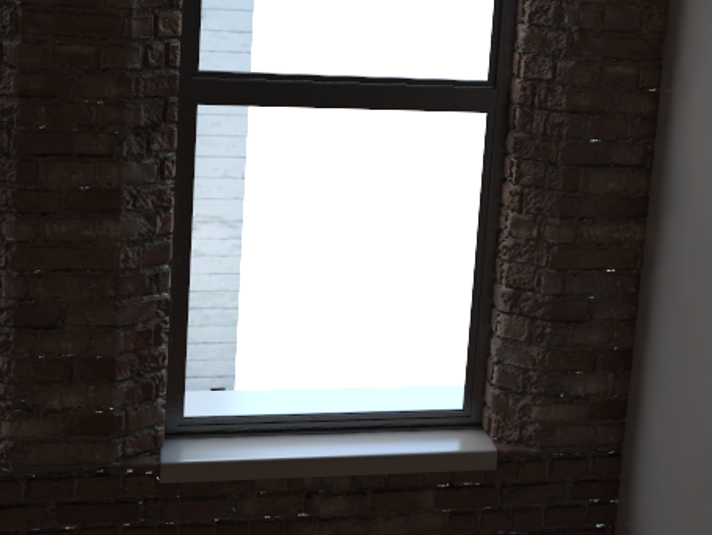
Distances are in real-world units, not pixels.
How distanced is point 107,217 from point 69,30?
504 millimetres

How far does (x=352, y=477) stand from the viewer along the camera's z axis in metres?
4.10

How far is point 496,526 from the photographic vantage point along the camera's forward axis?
4224 mm

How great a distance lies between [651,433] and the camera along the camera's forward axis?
3.97m

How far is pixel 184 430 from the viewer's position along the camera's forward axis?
4.15 meters

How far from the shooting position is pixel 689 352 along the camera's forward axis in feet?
12.1

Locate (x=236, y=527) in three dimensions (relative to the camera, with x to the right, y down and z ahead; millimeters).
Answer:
(-327, 719, 4101)

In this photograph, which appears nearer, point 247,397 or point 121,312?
point 121,312

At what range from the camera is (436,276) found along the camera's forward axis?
13.6ft

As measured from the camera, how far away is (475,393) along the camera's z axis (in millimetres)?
4253

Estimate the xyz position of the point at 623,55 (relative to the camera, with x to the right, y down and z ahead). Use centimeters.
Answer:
(75, -59, 381)

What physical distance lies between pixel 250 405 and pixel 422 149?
893 millimetres

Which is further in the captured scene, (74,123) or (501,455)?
(501,455)

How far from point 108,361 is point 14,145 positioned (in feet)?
2.10

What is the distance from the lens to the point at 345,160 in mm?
3978

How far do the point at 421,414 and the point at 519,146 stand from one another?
883 millimetres

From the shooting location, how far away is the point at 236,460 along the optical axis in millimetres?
4031

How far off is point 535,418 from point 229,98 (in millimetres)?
1291

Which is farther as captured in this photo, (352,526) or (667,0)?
(352,526)

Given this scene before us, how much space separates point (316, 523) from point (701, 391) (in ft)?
3.93

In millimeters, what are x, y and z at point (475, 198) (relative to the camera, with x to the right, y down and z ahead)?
(349, -200, 4070)
